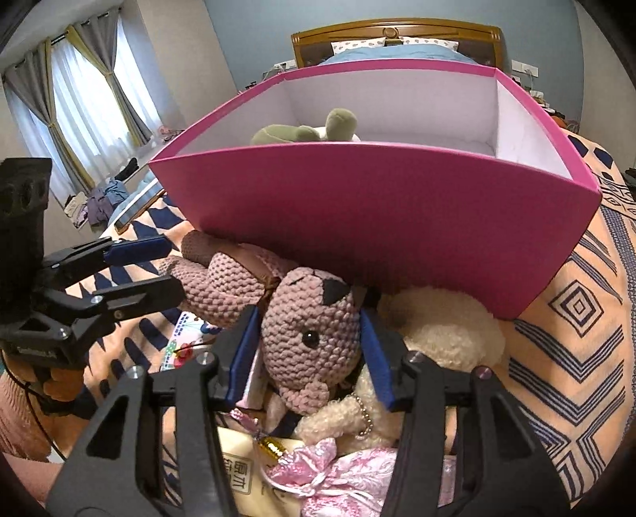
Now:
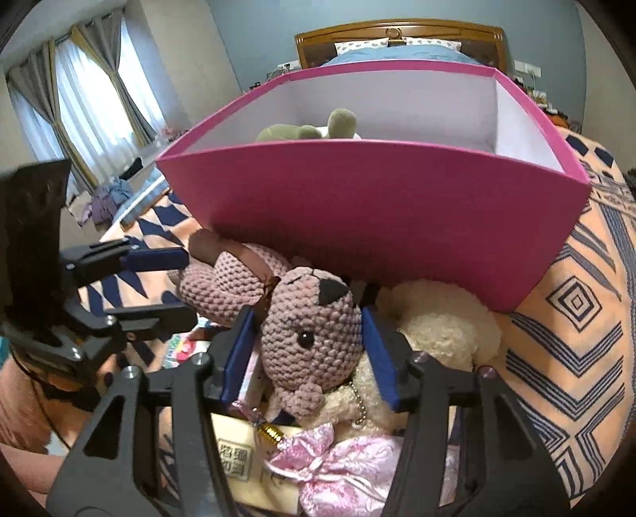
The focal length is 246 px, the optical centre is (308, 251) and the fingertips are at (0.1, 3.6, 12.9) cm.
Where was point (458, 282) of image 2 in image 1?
[464, 289]
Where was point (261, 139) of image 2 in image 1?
[257, 140]
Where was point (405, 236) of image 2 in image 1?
[407, 242]
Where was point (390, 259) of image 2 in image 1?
[392, 264]
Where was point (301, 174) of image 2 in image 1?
[296, 177]
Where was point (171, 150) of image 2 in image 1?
[164, 151]
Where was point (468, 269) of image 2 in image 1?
[473, 275]
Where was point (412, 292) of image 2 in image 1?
[418, 300]
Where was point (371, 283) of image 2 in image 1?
[372, 289]
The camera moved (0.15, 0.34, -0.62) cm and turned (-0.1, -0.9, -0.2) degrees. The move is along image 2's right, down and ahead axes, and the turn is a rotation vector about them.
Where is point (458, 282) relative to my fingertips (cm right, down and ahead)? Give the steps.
Same point in image 1: (464, 289)
Lens distortion: large, but it has little effect on this depth
Corrected for the turn = (464, 289) rotated by (0.1, 0.9, 0.2) degrees = (469, 290)
Disparity in x = 469 - 458 = 11 px
Pixels from centre = 469 - 308 = 161 px
Depth = (focal length · move right - pixels from centre · move ahead) / disparity = (246 · 0.15 - 161 · (-0.62)) / 11 = (36.9 - (-99.82)) / 11 = 136.72 / 11 = 12.4 cm
Right of the camera ≈ 8.8 cm
Down from the camera ≈ 1.8 cm
From the fingertips = (right, down, depth) - fingertips = (8.8, 1.8, 12.4) - (0.1, 3.6, 12.9) = (8.7, -1.8, -0.5) cm
Would closing now pinch that exact spot? no
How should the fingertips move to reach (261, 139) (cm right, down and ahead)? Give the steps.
Same point in image 1: (257, 140)
Lens distortion: small
Corrected for the turn = (257, 140) rotated by (0.1, 0.9, 0.2) degrees = (261, 140)
Disparity in y = 140 - 139 = 1 px, too small to triangulate
Estimated depth ≈ 23.9 cm
Right of the camera ≈ -5.0 cm
Down from the camera ≈ -11.9 cm
From the fingertips = (right, down, depth) - fingertips = (-5.0, -11.9, 23.9) - (0.1, 3.6, 12.9) = (-5.1, -15.5, 11.0) cm
Would closing now pinch that exact spot? no
